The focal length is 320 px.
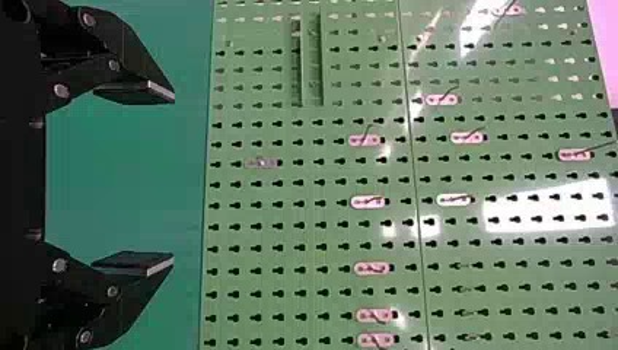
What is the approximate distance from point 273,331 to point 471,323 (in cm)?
43.2

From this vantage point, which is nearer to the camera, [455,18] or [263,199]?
[263,199]

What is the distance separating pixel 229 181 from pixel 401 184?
411 millimetres

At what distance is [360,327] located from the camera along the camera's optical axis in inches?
26.94

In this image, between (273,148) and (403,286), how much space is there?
1.444 feet

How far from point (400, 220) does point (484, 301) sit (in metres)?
0.25

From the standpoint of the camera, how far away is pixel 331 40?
0.83m

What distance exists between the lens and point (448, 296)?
2.267 ft

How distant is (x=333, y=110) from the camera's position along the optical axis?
0.79 metres

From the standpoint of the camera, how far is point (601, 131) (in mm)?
755

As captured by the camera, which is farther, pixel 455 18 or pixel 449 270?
pixel 455 18

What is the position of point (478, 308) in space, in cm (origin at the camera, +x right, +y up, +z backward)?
(37.4, -28.7, -68.3)

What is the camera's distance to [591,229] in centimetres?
70.9

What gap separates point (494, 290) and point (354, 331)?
1.057 feet

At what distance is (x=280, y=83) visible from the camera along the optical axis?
0.81m

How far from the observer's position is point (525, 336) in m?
0.67

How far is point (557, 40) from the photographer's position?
808 mm

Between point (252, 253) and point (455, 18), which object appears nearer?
point (252, 253)

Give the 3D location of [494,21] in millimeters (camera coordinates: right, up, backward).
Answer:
(494, 413, -825)

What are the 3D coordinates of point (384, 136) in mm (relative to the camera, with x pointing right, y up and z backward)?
(186, 100, -771)

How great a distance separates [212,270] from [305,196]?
0.28m
